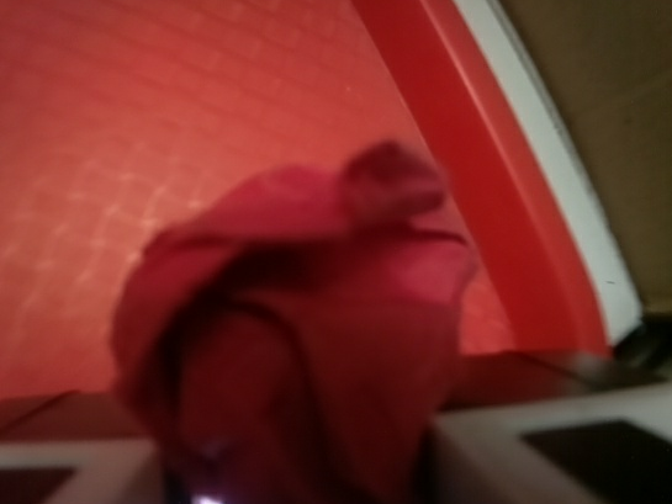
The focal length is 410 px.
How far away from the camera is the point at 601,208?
0.141 meters

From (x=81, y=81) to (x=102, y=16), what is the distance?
1.9 cm

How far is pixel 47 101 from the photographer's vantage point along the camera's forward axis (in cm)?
8.7

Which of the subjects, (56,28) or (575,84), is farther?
(575,84)

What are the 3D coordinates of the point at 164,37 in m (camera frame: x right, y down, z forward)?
(-0.043, -0.055, 0.100)

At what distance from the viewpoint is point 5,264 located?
0.079 meters

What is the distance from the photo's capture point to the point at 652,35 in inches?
4.23

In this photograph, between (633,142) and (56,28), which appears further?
(633,142)

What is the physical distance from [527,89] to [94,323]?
0.480 ft

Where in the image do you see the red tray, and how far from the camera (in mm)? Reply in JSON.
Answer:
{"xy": [107, 154], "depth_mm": 90}

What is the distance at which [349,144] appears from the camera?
11.2 cm

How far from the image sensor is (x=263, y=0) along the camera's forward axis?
0.364ft

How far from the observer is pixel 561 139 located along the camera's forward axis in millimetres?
140

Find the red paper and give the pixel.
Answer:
[305, 327]

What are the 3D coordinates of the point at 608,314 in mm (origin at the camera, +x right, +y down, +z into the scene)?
(90, 20, 136)

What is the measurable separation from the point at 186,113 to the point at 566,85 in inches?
4.64

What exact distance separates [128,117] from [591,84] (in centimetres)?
13.4

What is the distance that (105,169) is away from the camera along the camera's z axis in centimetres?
9.0
